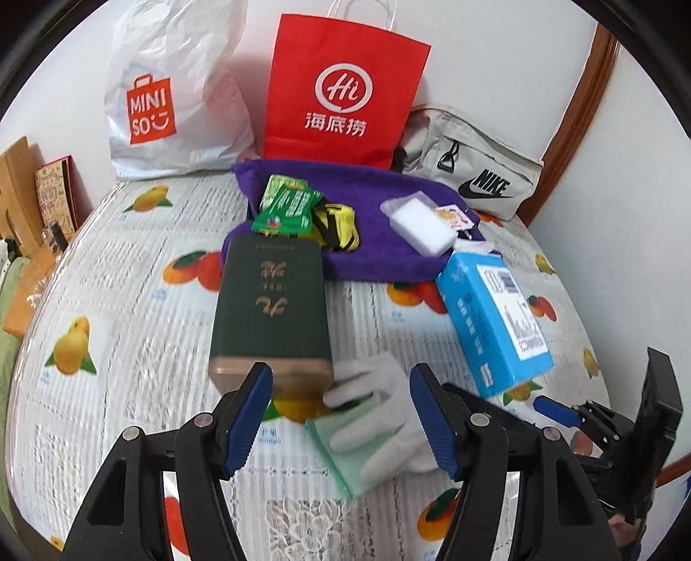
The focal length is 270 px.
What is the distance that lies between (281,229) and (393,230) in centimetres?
17.9

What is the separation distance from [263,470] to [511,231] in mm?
626

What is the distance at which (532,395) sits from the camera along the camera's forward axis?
9.81 inches

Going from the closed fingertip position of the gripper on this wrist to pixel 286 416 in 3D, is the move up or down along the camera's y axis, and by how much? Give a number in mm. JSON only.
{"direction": "down", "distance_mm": 56}

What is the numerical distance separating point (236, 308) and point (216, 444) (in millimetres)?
111

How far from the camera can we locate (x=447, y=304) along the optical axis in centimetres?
29.1

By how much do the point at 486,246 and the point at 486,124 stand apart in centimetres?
40.0

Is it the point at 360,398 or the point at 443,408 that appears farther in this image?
the point at 360,398

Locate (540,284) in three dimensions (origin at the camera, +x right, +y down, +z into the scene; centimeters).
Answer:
(37.9, -2.8, 40.0)

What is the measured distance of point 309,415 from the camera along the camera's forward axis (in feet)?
0.639

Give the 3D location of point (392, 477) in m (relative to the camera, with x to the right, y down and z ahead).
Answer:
(0.041, 0.144, 0.176)

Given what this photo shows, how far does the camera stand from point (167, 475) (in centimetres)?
13.1

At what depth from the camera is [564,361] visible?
0.299 meters

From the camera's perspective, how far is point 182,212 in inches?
11.55

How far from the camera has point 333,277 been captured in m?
0.271

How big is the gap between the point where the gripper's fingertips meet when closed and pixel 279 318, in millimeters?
60

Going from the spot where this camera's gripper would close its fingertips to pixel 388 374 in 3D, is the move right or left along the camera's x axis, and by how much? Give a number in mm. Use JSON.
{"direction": "right", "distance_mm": 40}

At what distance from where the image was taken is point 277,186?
0.313 meters

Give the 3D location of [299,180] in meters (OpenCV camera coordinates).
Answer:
(-0.059, -0.166, 0.339)

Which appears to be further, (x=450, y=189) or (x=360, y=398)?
(x=450, y=189)

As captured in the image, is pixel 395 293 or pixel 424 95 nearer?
pixel 395 293

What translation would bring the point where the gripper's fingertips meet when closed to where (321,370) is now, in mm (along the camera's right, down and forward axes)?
(-12, 8, 28)

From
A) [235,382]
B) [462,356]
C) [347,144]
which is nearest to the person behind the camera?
[235,382]

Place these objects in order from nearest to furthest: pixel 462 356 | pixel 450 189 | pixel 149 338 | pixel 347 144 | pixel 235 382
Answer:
1. pixel 235 382
2. pixel 149 338
3. pixel 462 356
4. pixel 347 144
5. pixel 450 189

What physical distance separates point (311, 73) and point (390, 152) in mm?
195

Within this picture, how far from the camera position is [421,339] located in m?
0.264

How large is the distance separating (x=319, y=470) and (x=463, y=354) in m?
0.191
